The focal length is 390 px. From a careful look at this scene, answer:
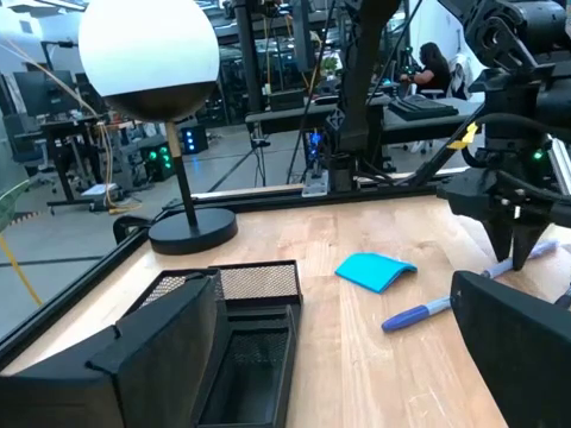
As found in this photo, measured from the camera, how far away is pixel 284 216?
0.732 meters

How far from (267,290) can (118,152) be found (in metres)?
4.775

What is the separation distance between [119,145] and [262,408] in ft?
16.090

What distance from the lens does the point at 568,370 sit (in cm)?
6.4

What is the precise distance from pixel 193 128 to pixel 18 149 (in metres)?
2.499

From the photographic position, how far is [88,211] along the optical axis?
4.438 metres

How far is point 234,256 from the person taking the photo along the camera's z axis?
59.7 centimetres

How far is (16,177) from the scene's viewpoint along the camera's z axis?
5743mm

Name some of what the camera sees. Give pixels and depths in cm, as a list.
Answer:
- purple pen (425, 314): 37.8 cm

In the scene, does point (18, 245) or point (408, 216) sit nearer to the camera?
point (408, 216)

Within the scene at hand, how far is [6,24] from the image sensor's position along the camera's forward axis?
5.102 metres

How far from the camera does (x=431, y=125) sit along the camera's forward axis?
1.184 m

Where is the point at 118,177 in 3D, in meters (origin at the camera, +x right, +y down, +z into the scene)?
(-2.061, -0.448, 4.808)

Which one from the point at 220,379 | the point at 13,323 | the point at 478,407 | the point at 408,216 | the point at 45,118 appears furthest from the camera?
the point at 45,118

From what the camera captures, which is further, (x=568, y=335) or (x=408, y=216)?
(x=408, y=216)

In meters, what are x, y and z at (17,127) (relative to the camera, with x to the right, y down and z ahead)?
(-3.765, -1.211, 5.482)

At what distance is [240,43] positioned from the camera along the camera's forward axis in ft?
4.155

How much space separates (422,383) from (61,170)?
5204mm
